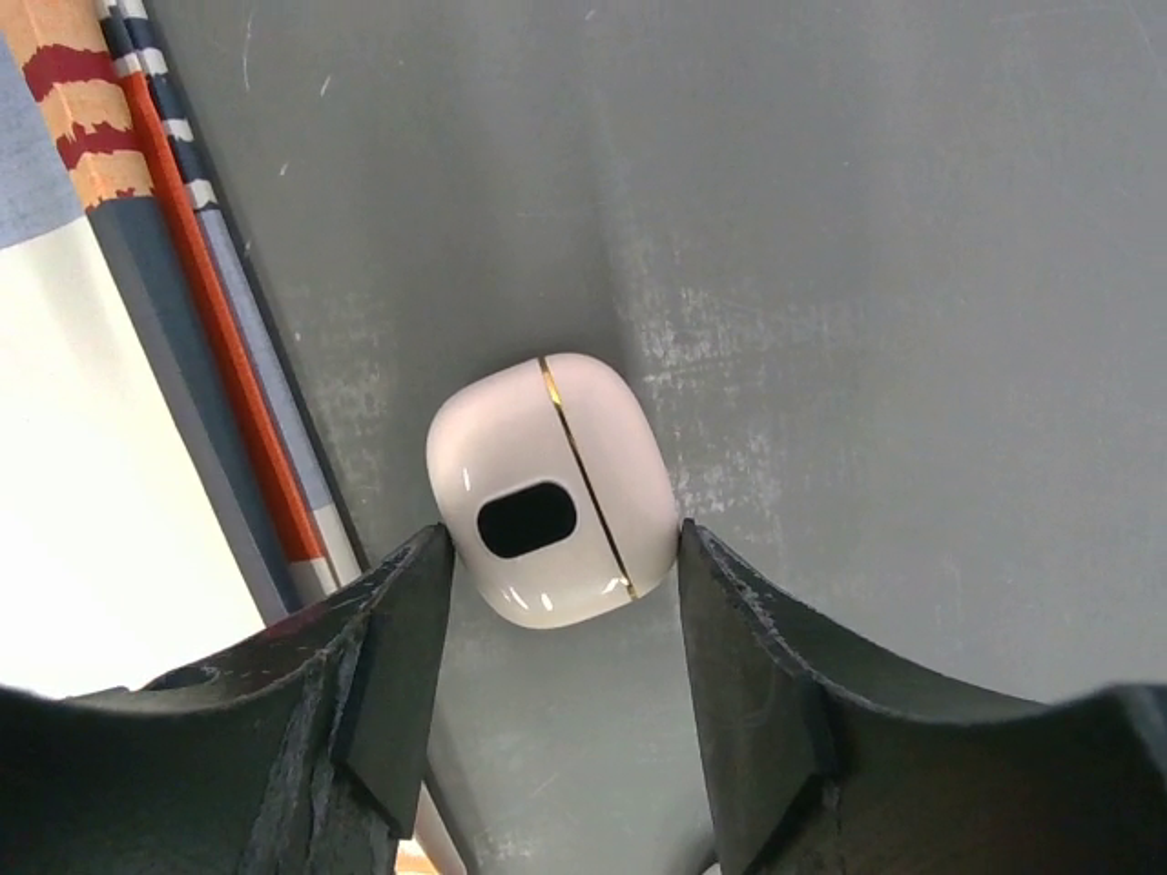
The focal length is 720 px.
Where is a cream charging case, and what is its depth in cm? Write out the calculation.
Location: (549, 478)
Opposite edges: (505, 370), (602, 614)
Size in pixels = sqrt((602 - 505)**2 + (614 - 370)**2) = 263 px
Real size ~ 4.9 cm
Depth = focal length * real size / size in pixels = 720 * 4.9 / 263 = 13.4 cm
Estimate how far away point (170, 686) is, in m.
0.070
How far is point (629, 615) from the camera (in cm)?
16.8
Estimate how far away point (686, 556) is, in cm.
13.7
